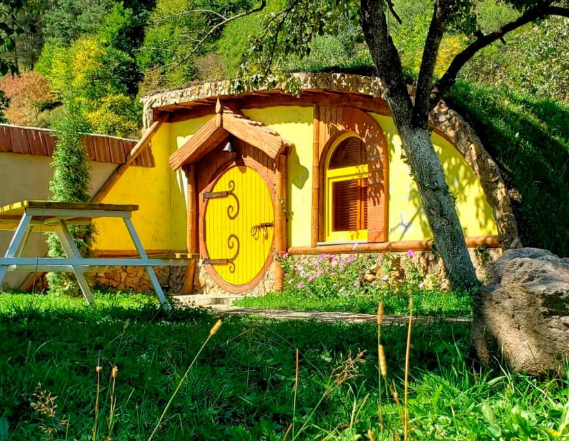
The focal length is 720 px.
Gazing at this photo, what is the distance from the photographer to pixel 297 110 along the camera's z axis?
11.6 meters

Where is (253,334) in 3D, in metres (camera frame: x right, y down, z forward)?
(-0.20, 0.77, 4.83)

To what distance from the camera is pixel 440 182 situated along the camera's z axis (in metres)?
7.96

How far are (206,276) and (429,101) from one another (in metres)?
6.30

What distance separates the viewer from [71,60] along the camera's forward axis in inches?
1754

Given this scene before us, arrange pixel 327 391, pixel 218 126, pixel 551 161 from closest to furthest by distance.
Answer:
1. pixel 327 391
2. pixel 551 161
3. pixel 218 126

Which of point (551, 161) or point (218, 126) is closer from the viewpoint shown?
point (551, 161)

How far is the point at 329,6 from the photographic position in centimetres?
897

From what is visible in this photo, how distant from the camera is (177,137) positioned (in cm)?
1345

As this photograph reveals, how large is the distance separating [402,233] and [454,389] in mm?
7128

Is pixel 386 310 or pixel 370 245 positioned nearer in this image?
pixel 386 310

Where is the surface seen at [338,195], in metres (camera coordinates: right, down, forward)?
(0.86, -0.40, 11.39)

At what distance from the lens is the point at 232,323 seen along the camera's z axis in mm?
5540

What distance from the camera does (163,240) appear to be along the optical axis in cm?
1338

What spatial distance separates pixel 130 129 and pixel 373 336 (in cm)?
3474

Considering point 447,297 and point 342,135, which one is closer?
point 447,297

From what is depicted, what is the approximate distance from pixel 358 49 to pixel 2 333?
31.2 meters

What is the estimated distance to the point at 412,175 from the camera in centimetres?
911

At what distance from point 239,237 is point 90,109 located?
103 feet

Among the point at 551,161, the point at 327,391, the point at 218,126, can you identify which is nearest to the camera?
the point at 327,391

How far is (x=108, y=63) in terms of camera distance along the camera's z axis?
43.0m

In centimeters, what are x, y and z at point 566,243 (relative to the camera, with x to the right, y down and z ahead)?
(375, 31, 954)

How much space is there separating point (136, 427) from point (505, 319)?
186cm
